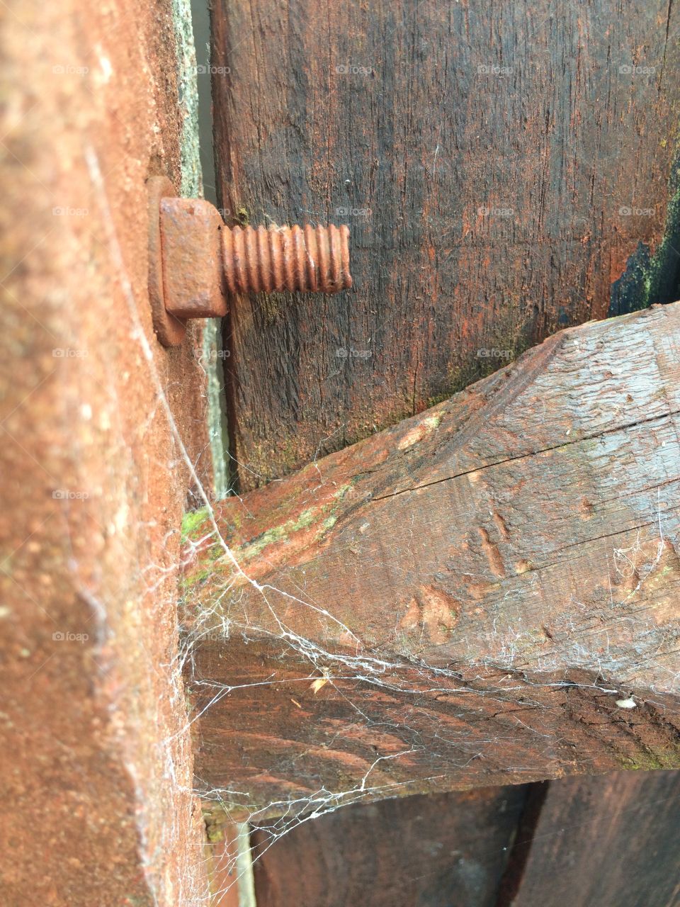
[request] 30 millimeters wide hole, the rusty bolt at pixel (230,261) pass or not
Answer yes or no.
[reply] Yes.
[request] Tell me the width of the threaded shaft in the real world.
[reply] 10 millimeters.
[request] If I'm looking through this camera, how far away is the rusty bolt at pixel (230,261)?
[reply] 135 millimeters.
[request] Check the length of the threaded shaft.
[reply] 21 millimeters.
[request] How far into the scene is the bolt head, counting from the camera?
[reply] 128 millimeters.
